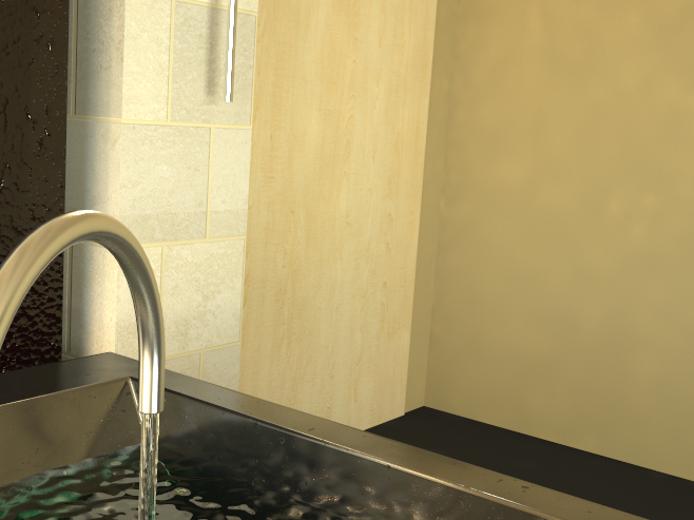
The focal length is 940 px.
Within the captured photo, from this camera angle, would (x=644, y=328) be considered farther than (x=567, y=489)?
Yes

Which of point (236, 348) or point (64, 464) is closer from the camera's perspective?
point (64, 464)

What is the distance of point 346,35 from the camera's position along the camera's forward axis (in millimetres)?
3423

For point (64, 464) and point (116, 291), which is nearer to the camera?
point (64, 464)

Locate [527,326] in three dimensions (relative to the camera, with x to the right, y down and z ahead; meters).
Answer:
(0.76, 0.28, 3.93)

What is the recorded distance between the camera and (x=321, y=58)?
3325 mm

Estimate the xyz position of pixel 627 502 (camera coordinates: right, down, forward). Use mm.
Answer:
(992, 859, 3316)

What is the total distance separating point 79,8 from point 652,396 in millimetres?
2546

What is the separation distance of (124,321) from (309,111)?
4.12ft

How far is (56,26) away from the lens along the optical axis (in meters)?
2.09

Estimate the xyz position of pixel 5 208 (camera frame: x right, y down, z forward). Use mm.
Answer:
(-750, -114, 2053)

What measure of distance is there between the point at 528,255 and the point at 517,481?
8.41ft

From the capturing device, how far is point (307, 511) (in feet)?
5.04

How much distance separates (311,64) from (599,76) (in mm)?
1173

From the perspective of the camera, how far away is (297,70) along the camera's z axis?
127 inches

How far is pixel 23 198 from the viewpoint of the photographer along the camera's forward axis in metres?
2.09

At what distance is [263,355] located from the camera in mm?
3305

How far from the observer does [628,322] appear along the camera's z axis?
3.67m

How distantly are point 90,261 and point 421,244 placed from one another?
6.42 ft

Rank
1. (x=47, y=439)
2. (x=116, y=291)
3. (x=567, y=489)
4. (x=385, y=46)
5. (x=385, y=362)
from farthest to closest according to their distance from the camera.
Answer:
1. (x=385, y=362)
2. (x=385, y=46)
3. (x=567, y=489)
4. (x=116, y=291)
5. (x=47, y=439)

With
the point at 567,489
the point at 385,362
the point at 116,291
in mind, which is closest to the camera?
the point at 116,291

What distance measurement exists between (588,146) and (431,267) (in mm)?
877

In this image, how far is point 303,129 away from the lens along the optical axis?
3302 millimetres
